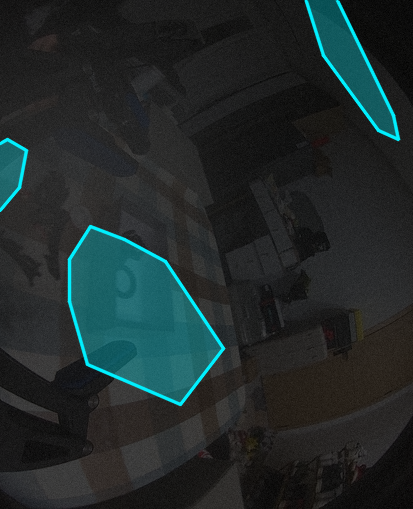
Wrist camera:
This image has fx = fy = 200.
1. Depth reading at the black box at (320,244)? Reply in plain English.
The distance from the camera to the black box at (320,244) is 141 cm.
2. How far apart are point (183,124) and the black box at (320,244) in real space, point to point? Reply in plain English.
Measured point to point, point (183,124) and the black box at (320,244) are 285 cm apart.
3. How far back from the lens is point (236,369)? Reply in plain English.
The picture puts point (236,369) at a depth of 48 cm.
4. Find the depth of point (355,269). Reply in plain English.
Point (355,269) sits 149 cm from the camera.
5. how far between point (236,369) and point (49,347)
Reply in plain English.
Going straight from point (236,369) to point (49,347) covers 48 cm.
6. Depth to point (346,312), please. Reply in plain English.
The distance between the lens and point (346,312) is 132 cm.
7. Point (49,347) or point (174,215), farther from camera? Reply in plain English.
Between point (49,347) and point (174,215), the more distant from the lens is point (174,215).
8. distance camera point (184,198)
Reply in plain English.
From where the picture was taken, point (184,198) is about 61 cm away.
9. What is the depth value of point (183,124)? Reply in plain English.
The distance between the lens and point (183,124) is 276 cm.
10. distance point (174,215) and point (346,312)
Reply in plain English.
The segment joining point (174,215) and point (346,312) has a length of 175 cm.
